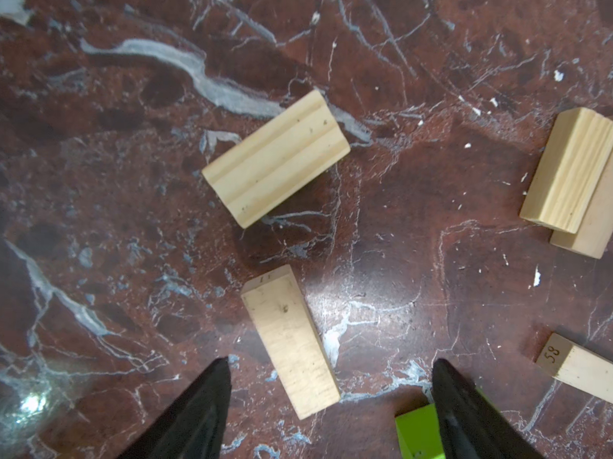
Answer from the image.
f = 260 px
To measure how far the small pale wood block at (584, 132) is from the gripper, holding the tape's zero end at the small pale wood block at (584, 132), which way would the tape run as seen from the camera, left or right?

Left.

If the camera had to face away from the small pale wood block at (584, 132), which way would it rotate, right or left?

Left.

